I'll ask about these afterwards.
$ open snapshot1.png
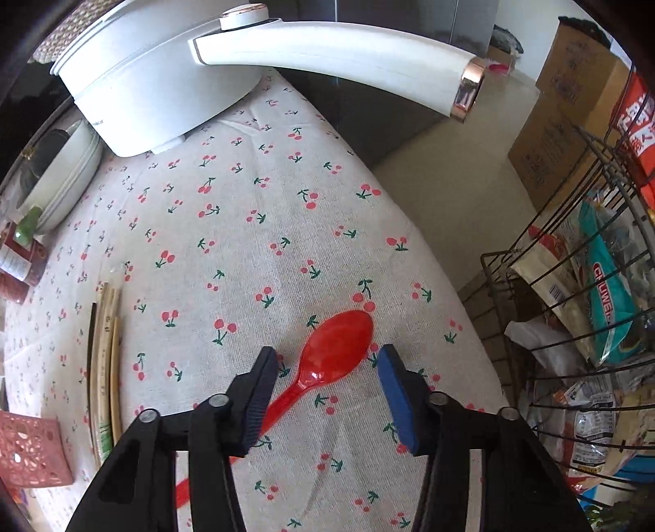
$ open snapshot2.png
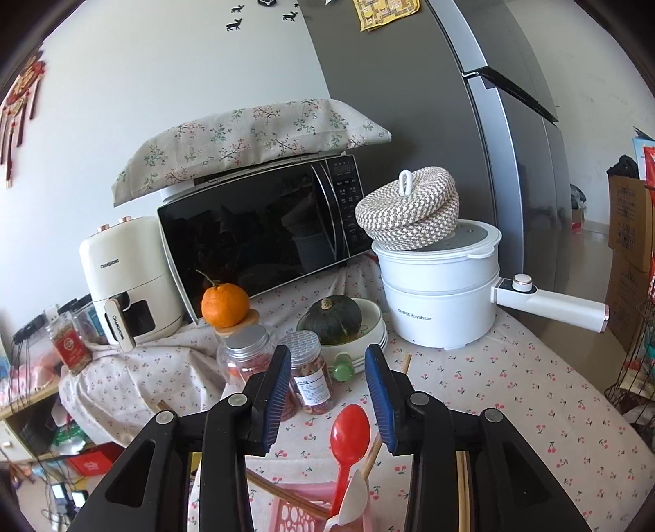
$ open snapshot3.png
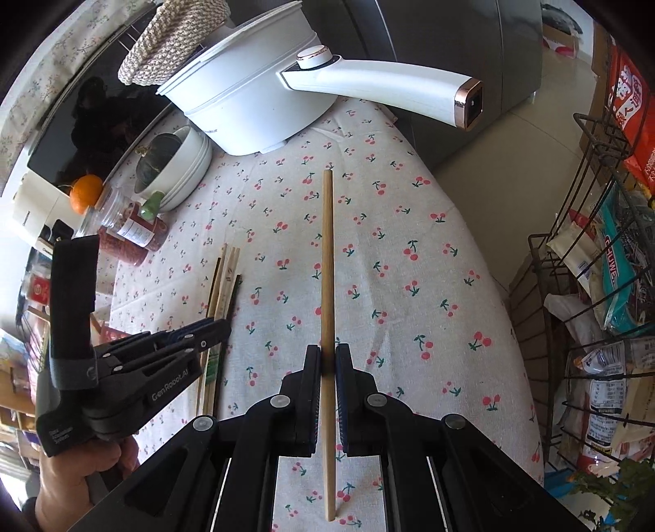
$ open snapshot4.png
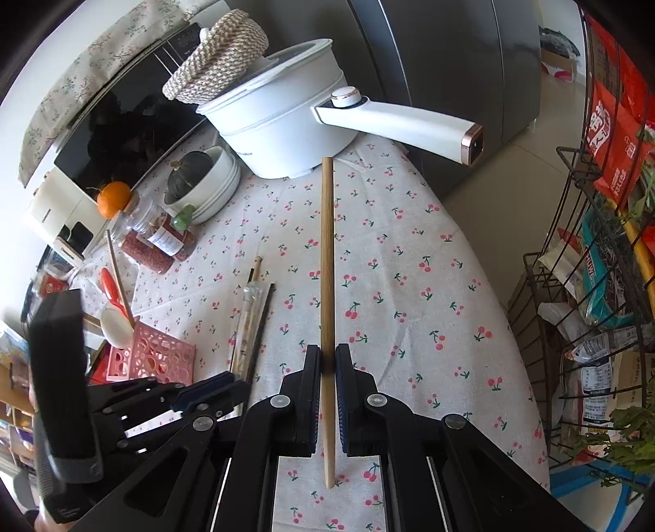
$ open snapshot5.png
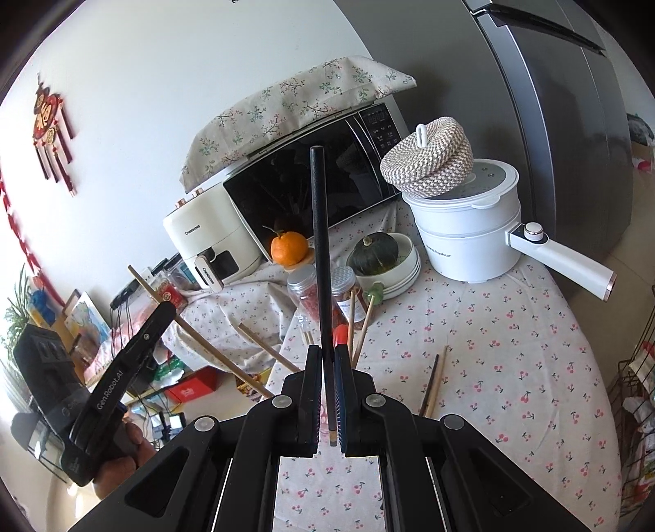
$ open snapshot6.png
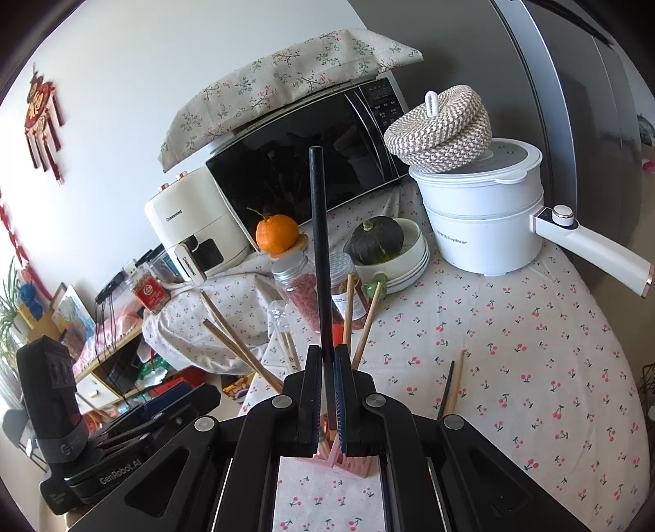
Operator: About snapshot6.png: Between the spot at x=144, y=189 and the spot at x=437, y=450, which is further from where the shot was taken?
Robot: spot at x=144, y=189
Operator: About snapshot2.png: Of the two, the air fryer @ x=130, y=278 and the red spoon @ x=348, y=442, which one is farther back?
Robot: air fryer
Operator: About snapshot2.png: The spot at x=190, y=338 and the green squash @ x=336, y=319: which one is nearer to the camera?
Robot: green squash @ x=336, y=319
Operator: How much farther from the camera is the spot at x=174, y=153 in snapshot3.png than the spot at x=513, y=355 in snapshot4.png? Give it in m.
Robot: 0.145
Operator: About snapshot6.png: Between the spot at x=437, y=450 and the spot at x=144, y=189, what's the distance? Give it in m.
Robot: 1.056
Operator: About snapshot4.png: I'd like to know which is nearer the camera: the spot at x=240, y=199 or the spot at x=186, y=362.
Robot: spot at x=186, y=362
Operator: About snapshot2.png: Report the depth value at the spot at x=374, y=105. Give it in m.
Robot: 0.598
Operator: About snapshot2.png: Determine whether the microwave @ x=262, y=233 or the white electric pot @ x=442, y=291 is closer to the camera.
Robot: white electric pot
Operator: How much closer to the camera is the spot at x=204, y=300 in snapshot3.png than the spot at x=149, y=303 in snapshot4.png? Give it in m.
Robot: 0.122
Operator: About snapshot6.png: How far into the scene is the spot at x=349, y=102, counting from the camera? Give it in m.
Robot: 0.425
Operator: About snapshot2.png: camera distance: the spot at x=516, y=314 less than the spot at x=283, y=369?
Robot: no
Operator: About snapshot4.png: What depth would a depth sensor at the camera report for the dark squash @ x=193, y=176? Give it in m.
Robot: 0.363
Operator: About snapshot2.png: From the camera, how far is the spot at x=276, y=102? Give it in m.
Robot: 0.691
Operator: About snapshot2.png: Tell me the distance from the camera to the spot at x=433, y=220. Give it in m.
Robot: 0.321
